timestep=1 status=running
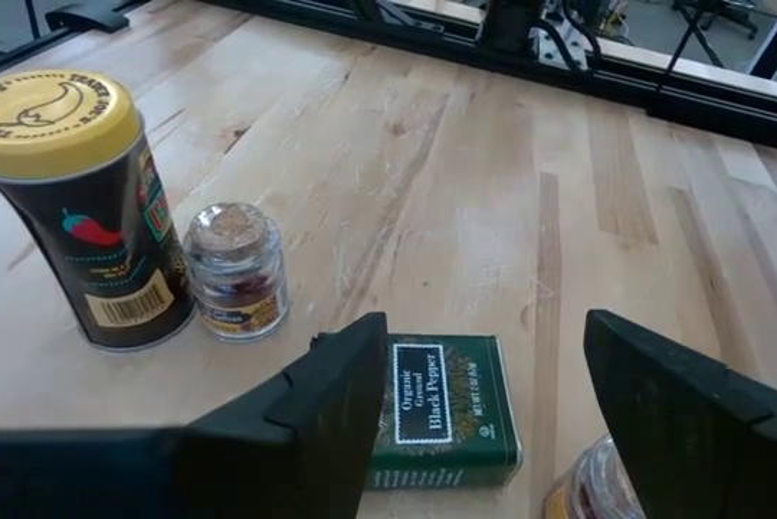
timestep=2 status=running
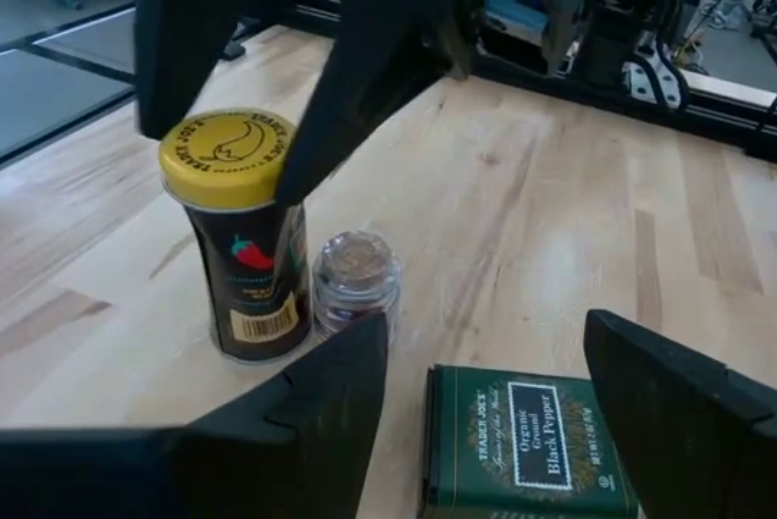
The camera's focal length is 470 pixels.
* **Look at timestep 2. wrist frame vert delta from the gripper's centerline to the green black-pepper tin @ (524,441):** Down by 7 cm
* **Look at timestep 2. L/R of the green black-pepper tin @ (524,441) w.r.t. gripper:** Right
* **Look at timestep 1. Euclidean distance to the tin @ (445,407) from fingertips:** 8 cm
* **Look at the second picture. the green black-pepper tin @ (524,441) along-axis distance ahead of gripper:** 5 cm
